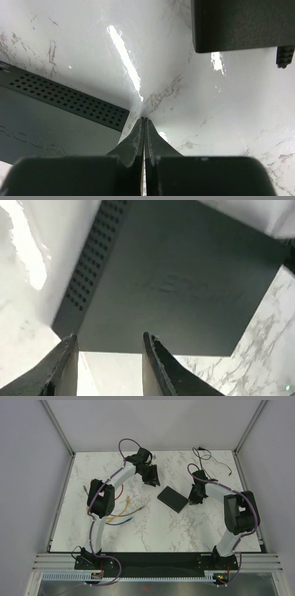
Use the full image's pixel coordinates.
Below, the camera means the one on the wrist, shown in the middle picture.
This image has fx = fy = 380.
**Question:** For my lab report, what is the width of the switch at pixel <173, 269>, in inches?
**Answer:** Probably around 3.8 inches.

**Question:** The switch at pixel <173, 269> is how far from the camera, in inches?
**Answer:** Somewhere near 8.6 inches.

